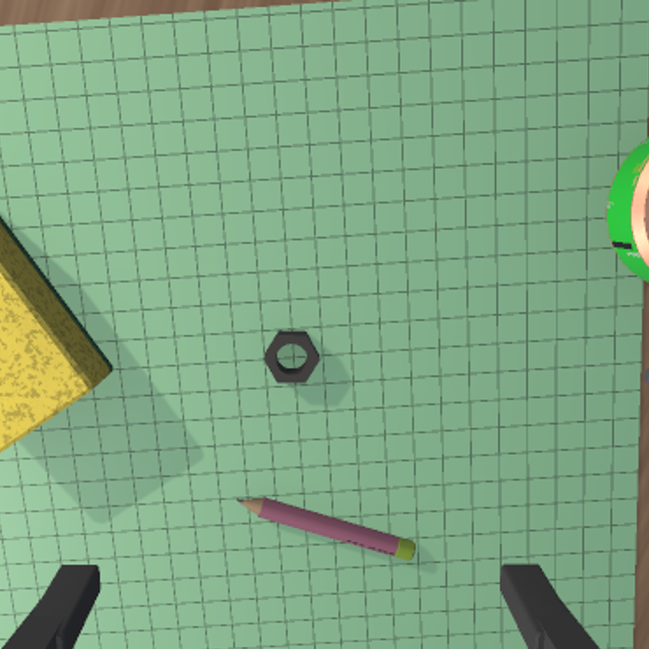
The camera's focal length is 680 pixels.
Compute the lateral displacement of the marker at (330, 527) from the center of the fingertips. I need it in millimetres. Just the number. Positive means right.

+17

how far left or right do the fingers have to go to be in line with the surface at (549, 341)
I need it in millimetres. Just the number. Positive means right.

+135

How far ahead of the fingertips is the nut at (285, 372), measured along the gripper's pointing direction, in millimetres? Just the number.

203

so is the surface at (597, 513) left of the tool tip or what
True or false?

false

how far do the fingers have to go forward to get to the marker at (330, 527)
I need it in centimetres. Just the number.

20.1

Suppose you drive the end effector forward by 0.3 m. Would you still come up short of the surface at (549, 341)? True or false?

false

